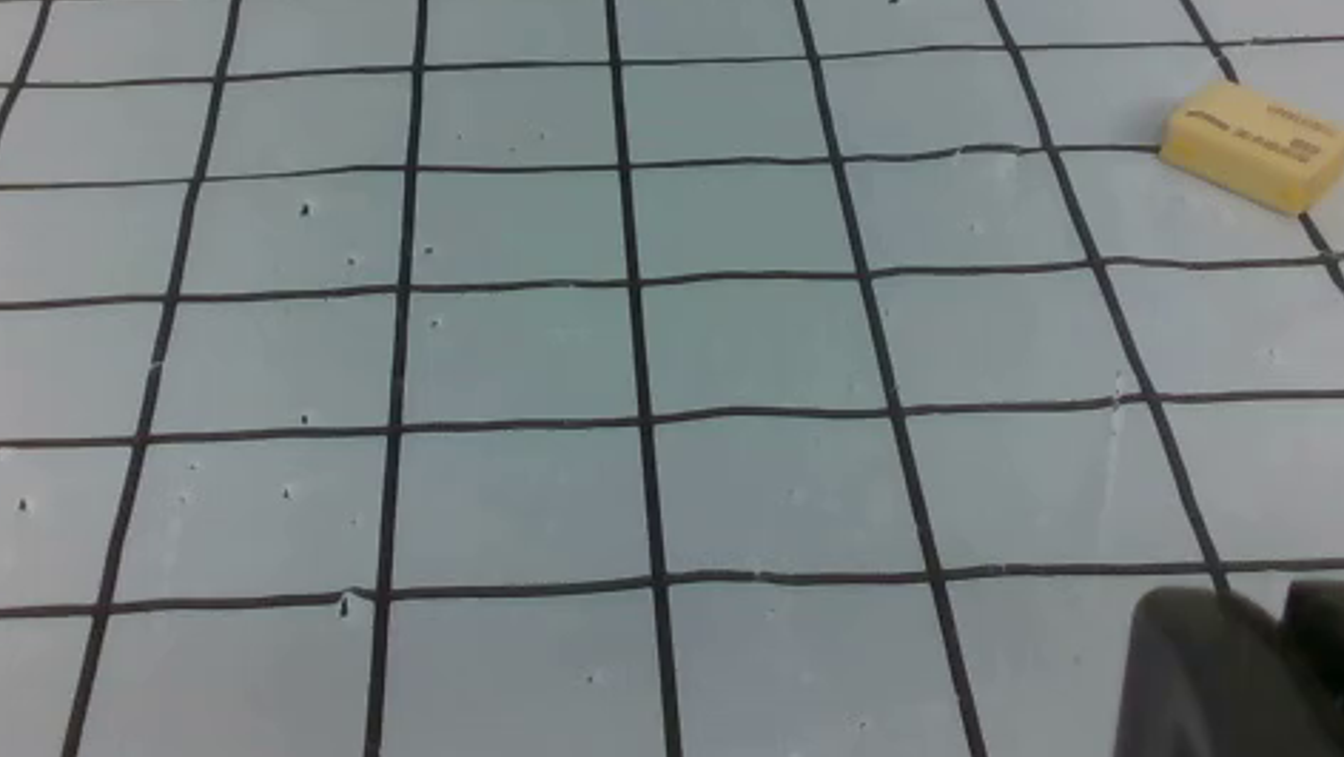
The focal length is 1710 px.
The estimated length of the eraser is 4cm.
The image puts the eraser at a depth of 39cm.
